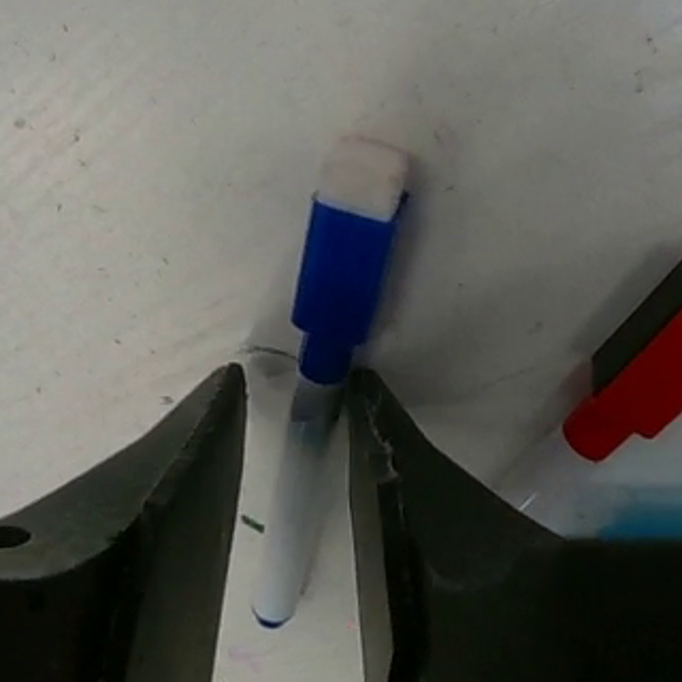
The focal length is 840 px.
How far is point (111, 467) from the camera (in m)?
0.098
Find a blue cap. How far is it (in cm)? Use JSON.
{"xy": [346, 252], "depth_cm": 12.7}
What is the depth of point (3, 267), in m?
0.159
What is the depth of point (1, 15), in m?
0.132
